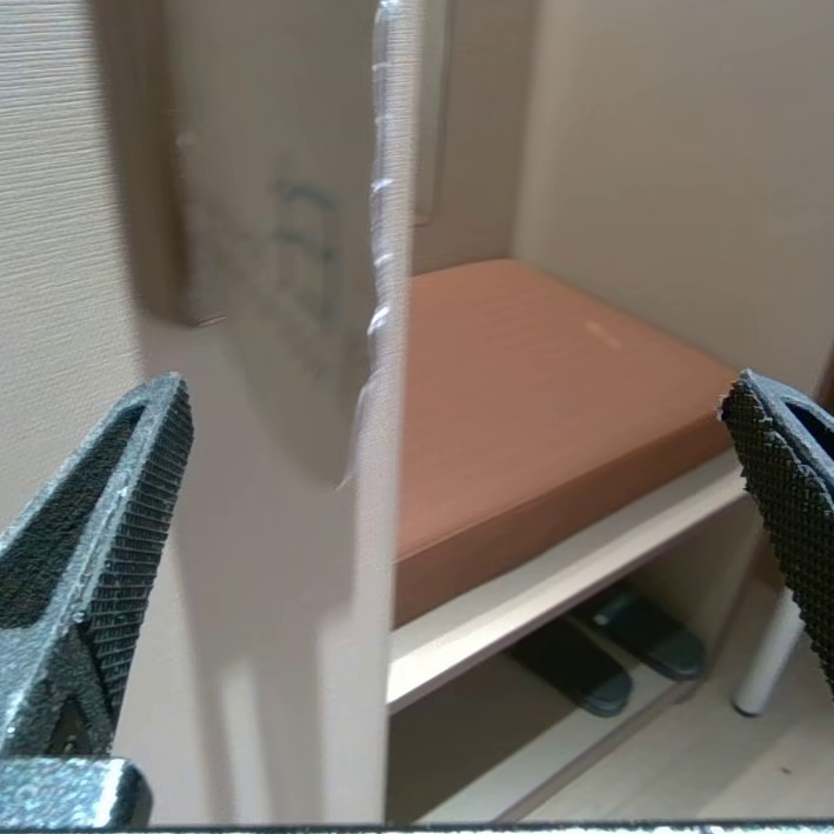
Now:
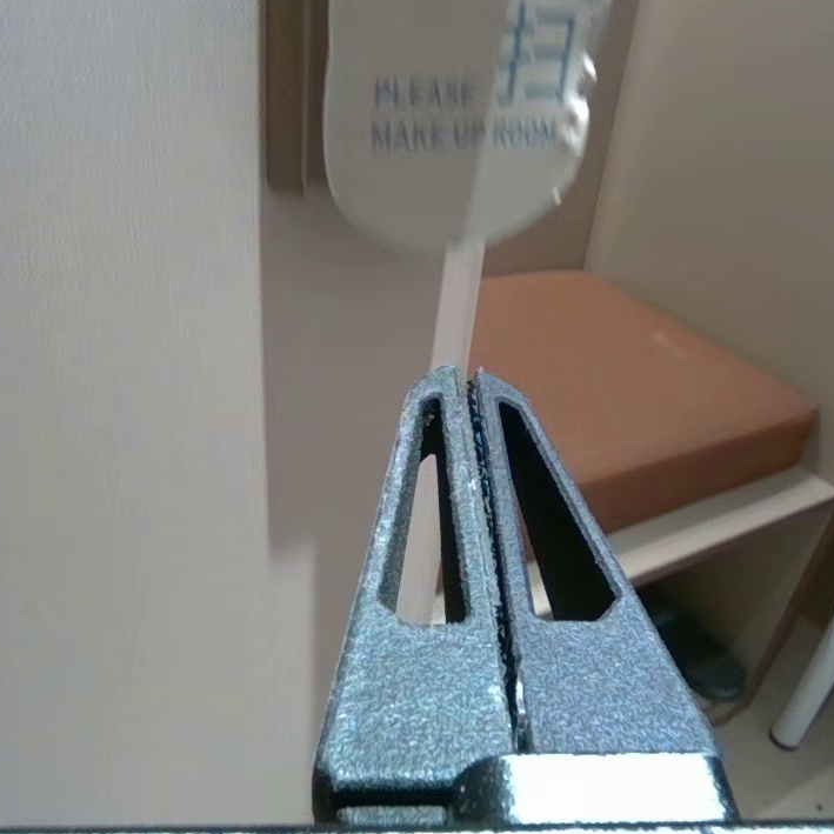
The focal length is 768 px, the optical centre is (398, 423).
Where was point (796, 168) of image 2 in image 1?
[715, 146]
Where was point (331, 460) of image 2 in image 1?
[257, 572]
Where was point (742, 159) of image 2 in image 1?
[661, 139]
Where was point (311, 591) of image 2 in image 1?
[252, 703]
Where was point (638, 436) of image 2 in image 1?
[582, 441]
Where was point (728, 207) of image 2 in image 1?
[650, 188]
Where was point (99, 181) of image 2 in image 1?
out of view
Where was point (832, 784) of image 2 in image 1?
[796, 745]
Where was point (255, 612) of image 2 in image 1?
[193, 739]
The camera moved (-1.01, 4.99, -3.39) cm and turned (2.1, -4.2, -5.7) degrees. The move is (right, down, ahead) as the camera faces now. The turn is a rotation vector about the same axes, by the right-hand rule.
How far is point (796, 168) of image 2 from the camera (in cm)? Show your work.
In image 1: (715, 146)
Lens distortion: small
With the camera's turn undone = (715, 146) rotated by (-2.1, 4.2, 5.7) degrees = (804, 205)
Shift in y = 205 − 168 = 37 px
Pixels from centre = 205 − 423 = -218 px
Depth = (focal length × move down − pixels from centre × move ahead) / shift = (768 × 4.99 − (-218) × (-3.39)) / 37 = (3832.32 − 739.02) / 37 = 3093.3 / 37 = 83.6 cm
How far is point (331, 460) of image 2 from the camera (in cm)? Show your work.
In image 1: (257, 572)
Lens distortion: small
With the camera's turn undone = (257, 572) rotated by (-2.1, 4.2, 5.7) degrees = (298, 588)
Shift in y = 588 − 460 = 128 px
Pixels from centre = 588 − 423 = 165 px
Depth = (focal length × move down − pixels from centre × move ahead) / shift = (768 × 4.99 − 165 × (-3.39)) / 128 = (3832.32 − (-559.35)) / 128 = 4391.67 / 128 = 34.3 cm
